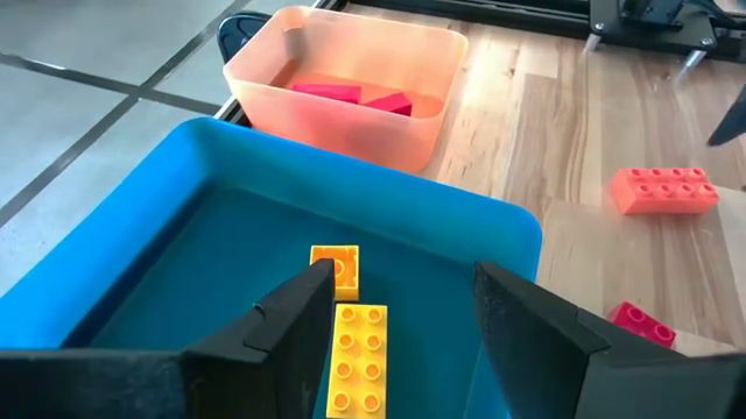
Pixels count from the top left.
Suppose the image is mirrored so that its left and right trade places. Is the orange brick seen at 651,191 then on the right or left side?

Left.

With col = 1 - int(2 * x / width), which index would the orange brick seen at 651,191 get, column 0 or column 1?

Column 0.

